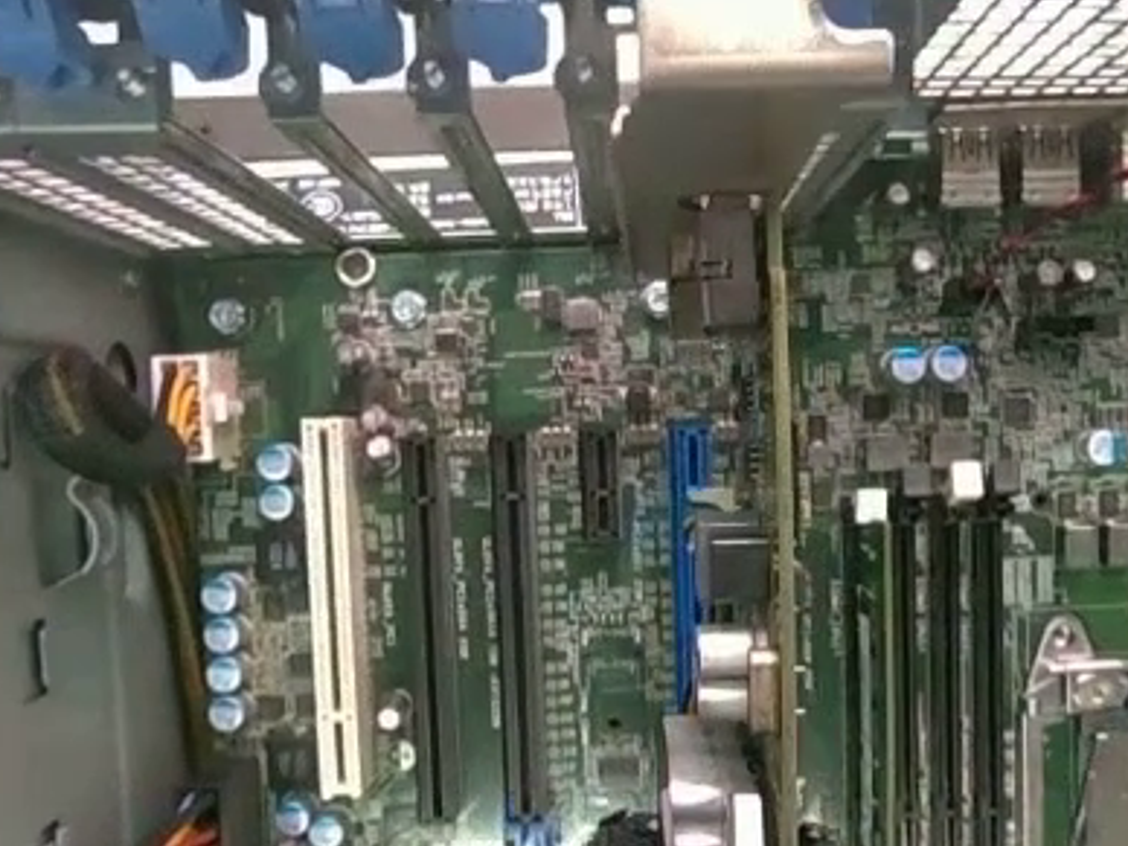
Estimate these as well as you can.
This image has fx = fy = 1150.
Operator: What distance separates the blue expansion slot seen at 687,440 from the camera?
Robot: Approx. 260 millimeters
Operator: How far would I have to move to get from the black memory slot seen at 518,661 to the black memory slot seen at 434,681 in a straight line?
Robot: Approx. 20 millimeters
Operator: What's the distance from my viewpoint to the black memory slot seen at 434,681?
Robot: Approx. 266 millimeters
